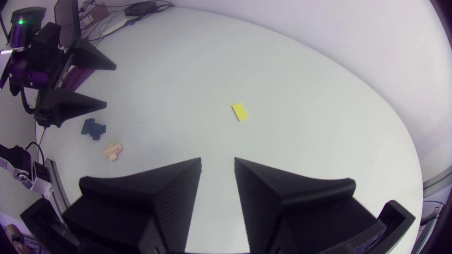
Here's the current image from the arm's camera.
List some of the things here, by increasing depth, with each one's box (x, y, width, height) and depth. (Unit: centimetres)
yellow rectangular block: [104, 145, 15, 12], 29.4 cm
dark blue plastic piece: [81, 118, 25, 22], 31.3 cm
yellow rectangular block: [232, 103, 17, 18], 34.5 cm
black power adapter: [124, 1, 34, 16], 67.3 cm

